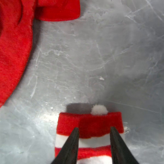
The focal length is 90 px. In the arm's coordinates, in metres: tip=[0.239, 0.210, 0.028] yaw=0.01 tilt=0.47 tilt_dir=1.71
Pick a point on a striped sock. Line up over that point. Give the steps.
Striped sock: pixel (90, 120)
Where the gripper would land: (92, 129)
Gap right in the picture ≈ -0.003 m
Gap up in the picture ≈ 0.009 m
Picture right, in the arm's axes = (cos(yaw), sin(yaw)) = (cos(0.01), sin(0.01)) = (1.000, 0.010)
Picture up, in the arm's axes = (-sin(yaw), cos(yaw)) = (-0.010, 1.000)
Move = gap right × picture right + gap up × picture up = -0.003 × (1.000, 0.010) + 0.009 × (-0.010, 1.000) = (-0.003, 0.009) m
New position = tip + move = (0.239, 0.210) + (-0.003, 0.009) = (0.236, 0.219) m
Length of the move = √((-0.003)² + 0.009²) = 0.009 m
Lined up to begin with (within 0.02 m)? 0.009 < 0.02, so yes
